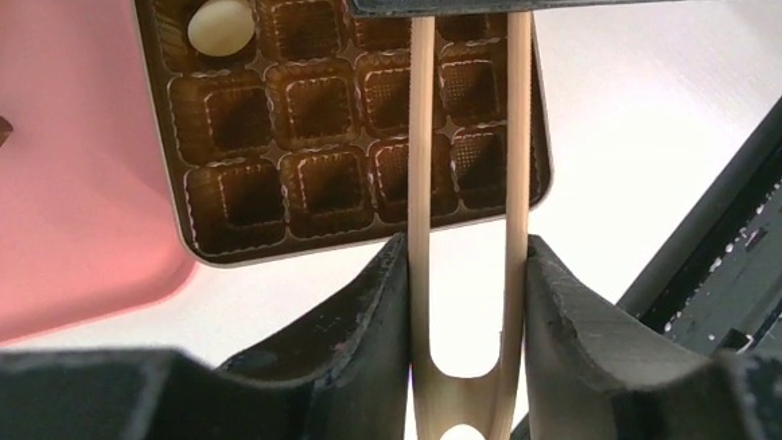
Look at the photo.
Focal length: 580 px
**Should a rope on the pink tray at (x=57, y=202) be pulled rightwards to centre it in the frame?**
yes

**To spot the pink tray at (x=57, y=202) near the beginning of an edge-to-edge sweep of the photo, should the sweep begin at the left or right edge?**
left

